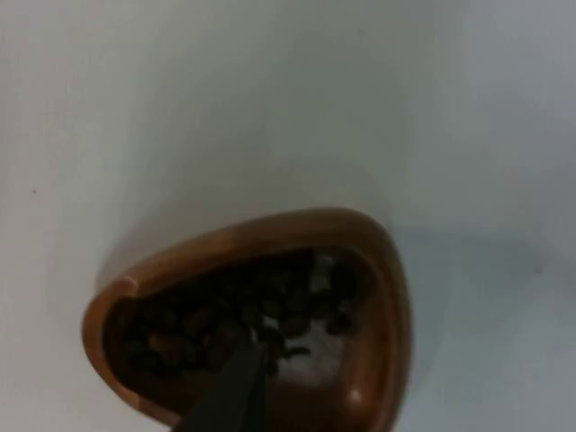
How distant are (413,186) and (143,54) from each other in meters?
0.094

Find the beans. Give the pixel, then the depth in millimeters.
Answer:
(244, 316), 170 millimeters

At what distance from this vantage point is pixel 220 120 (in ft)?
0.566

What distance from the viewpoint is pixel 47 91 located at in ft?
0.557

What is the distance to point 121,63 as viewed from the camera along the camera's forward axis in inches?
6.68

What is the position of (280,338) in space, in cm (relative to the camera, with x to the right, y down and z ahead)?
(-0.2, 3.4, 17.3)

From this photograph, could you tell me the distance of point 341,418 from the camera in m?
0.171

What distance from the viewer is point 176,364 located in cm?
17.0

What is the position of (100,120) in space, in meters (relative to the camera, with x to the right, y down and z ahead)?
(-0.058, -0.035, 0.171)

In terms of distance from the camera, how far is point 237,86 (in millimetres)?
172

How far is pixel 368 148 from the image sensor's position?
0.574 feet

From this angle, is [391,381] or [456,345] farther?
[456,345]

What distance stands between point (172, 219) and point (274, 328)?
0.155 feet

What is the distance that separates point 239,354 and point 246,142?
0.083m

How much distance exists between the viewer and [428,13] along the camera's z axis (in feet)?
0.563

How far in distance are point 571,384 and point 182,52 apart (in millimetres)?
167
